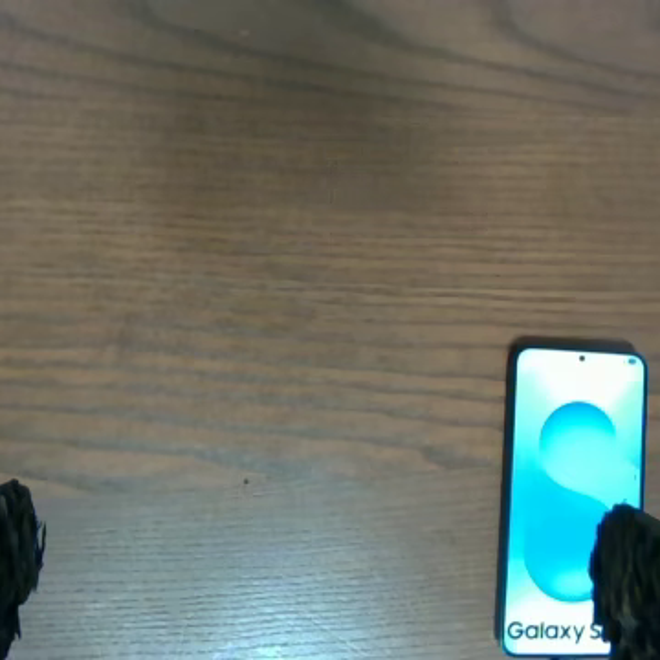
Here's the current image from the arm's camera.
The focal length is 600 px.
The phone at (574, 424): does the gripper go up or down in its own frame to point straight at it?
down
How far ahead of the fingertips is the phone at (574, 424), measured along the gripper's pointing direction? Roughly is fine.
approx. 18 centimetres
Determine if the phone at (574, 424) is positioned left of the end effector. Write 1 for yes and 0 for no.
0
